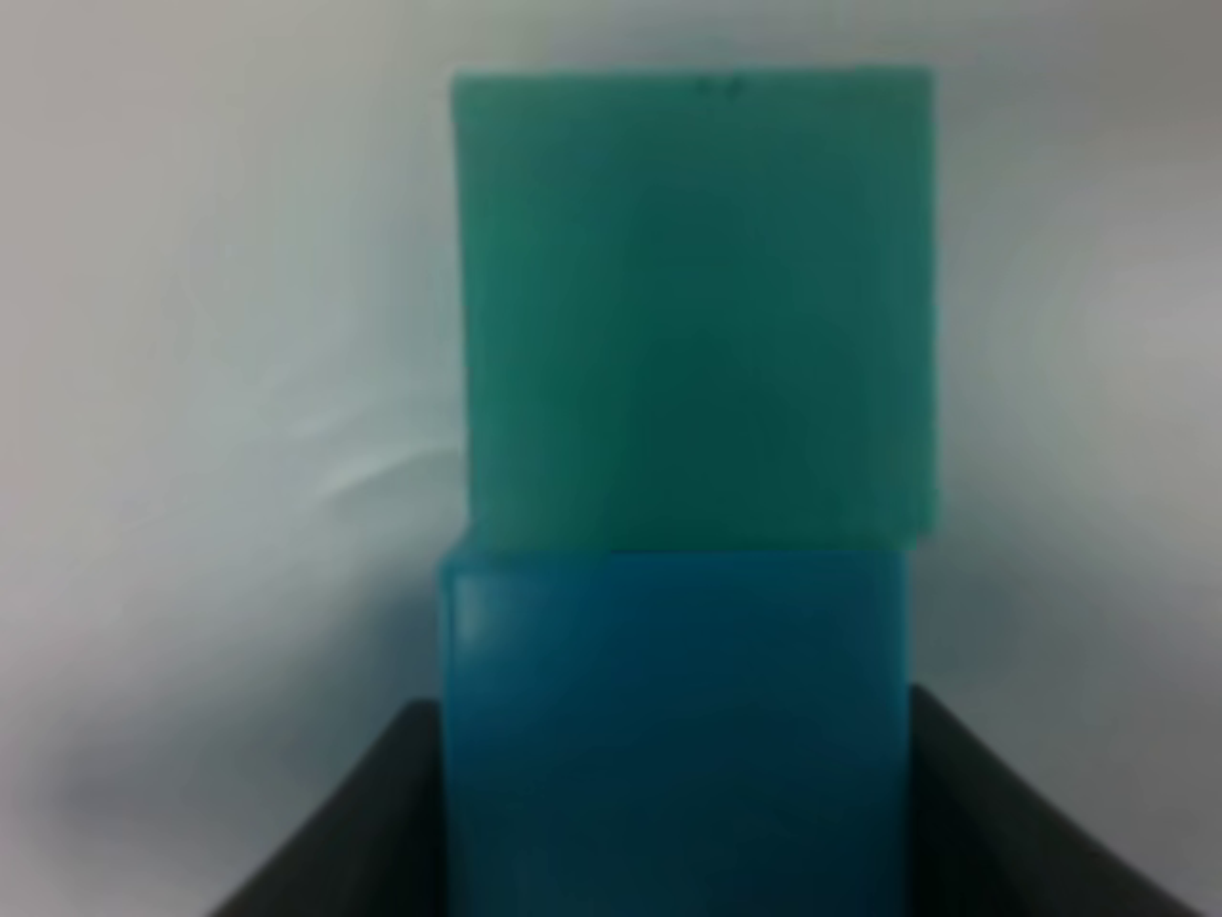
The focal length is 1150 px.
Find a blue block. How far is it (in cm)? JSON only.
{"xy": [676, 726], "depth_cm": 10.0}
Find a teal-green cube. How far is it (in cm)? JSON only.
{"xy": [697, 253], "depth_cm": 9.6}
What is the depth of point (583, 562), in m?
0.100
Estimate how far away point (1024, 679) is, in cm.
13.6
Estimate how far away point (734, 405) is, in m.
0.098
